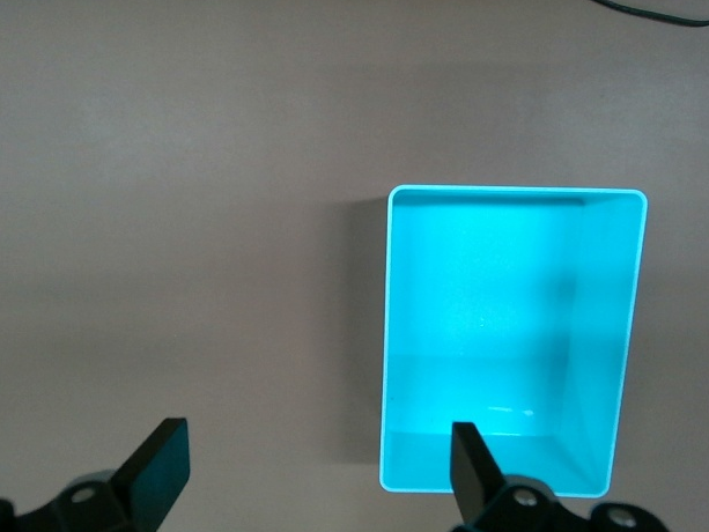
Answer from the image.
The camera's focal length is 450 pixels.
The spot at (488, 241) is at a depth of fifty-two centimetres.
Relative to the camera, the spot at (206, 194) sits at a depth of fifty-two centimetres.
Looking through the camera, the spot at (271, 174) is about fifty-one centimetres away.
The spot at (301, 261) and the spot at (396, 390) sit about twenty centimetres from each other.
